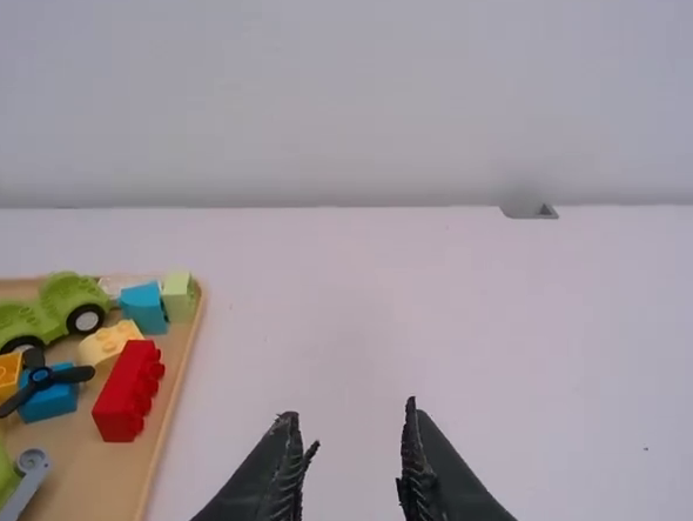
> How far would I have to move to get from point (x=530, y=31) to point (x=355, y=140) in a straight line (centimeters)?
Around 21.9 cm, point to point.
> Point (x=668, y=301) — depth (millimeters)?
Maybe 432 mm.
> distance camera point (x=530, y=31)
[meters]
The camera is 0.488 m from point (x=530, y=31).
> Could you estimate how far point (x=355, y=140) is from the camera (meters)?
Maybe 0.549 m.
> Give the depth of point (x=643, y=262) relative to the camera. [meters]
Close to 0.483 m.
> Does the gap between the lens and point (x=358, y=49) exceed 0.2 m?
yes
